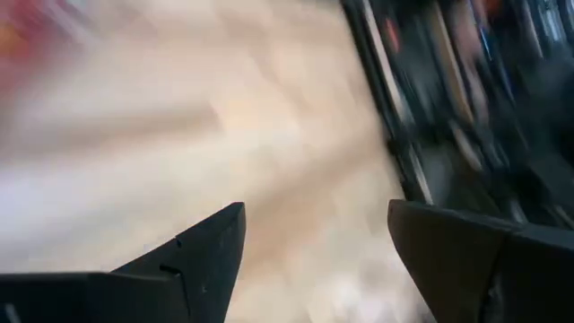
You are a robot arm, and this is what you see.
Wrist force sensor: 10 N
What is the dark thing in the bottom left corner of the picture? It is one of the gripper's black fingers.
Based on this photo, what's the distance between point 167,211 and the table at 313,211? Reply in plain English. 24.5cm or so.
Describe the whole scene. The view is very blurry and mostly filled by a pale, light-brown surface. A dark, cluttered area runs down the right side, and there is a reddish patch in the top left corner. Two black gripper fingers reach in from the bottom edge.
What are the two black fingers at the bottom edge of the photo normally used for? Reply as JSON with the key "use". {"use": "gripping and holding objects"}
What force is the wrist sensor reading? The wrist force sensor reads 10 N.
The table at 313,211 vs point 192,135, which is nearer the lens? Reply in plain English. Point 192,135 is the nearer one.
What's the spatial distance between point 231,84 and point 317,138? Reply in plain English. That's roughly 19.4cm.
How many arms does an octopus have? An octopus has eight arms.
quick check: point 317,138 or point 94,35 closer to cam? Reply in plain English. Closer: point 94,35
